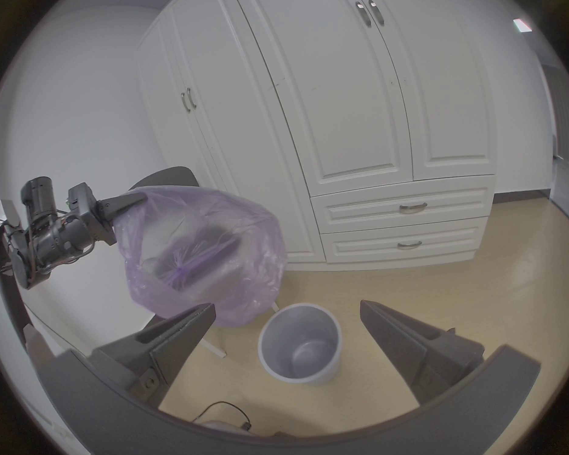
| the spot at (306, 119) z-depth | 470mm |
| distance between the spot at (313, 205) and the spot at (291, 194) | 101mm |
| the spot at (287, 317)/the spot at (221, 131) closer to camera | the spot at (287, 317) |
